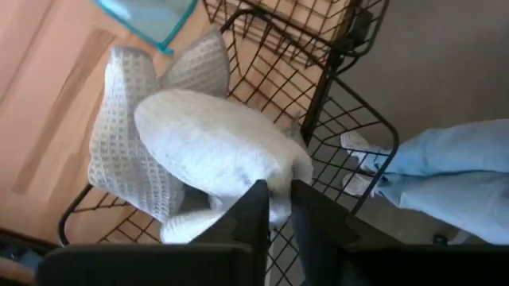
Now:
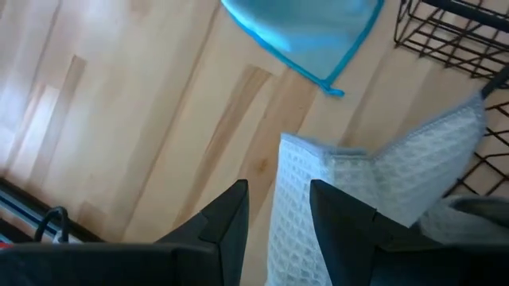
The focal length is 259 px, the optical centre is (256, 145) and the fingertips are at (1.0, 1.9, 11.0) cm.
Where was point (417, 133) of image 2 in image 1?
[187, 50]
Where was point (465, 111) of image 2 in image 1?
[210, 35]
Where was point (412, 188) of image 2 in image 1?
[183, 80]
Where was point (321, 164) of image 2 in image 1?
[115, 55]
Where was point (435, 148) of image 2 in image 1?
[195, 56]
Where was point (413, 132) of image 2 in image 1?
[186, 50]
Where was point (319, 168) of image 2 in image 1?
[114, 59]
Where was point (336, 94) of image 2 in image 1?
[168, 52]
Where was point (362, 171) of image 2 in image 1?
[142, 62]
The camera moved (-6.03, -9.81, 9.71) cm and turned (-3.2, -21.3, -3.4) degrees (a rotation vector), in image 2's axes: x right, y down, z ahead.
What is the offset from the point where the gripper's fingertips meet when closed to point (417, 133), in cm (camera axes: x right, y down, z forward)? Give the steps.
Match in image 1: (187, 50)
Lens distortion: small
With the camera's turn undone = (187, 50) rotated by (3.2, 21.3, 3.4) degrees = (291, 35)
Disparity in x = 291 − 417 = -126 px
Pixels from centre = 291 − 256 = 35 px
Depth = (focal length × move right − pixels from centre × move ahead) ÷ disparity = (259 × (-6.03) − 35 × 9.71) ÷ (-126) = (-1561.77 − 339.85) ÷ (-126) = -1901.62 ÷ (-126) = 15.1 cm
Right of the camera = (x − centre x) × depth ÷ focal length = (417 − 256) × 15.1 ÷ 259 = 9.4 cm
Down from the camera = (y − centre y) × depth ÷ focal length = (133 − 145) × 15.1 ÷ 259 = -0.7 cm
From the fingertips = (right, down, depth) − fingertips = (9.4, -0.7, 15.1) − (1.0, 1.9, 11.0) = (8.4, -2.6, 4.1) cm
Between the fingers? no
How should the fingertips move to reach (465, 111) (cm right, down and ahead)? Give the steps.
Match in image 1: (210, 35)
Lens distortion: small
With the camera's turn undone = (210, 35) rotated by (3.2, 21.3, 3.4) degrees = (315, 17)
Disparity in x = 315 − 465 = -150 px
Pixels from centre = 315 − 256 = 59 px
Depth = (focal length × move right − pixels from centre × move ahead) ÷ disparity = (259 × (-6.03) − 59 × 9.71) ÷ (-150) = (-1561.77 − 572.89) ÷ (-150) = -2134.66 ÷ (-150) = 14.2 cm
Right of the camera = (x − centre x) × depth ÷ focal length = (465 − 256) × 14.2 ÷ 259 = 11.5 cm
Down from the camera = (y − centre y) × depth ÷ focal length = (111 − 145) × 14.2 ÷ 259 = -1.9 cm
From the fingertips = (right, down, depth) − fingertips = (11.5, -1.9, 14.2) − (1.0, 1.9, 11.0) = (10.5, -3.8, 3.2) cm
Between the fingers? no
